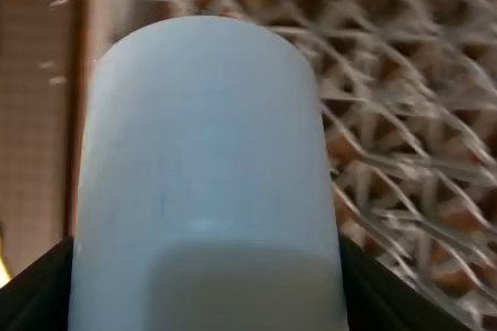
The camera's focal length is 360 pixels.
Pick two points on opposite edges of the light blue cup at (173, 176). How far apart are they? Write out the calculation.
True span ≈ 5.8 cm
Opposite edges: (80, 176), (328, 176)
Span in pixels = 328 - 80 = 248 px
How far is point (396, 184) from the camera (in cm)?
31.7
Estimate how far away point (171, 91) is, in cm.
7.7
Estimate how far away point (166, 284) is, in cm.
6.4
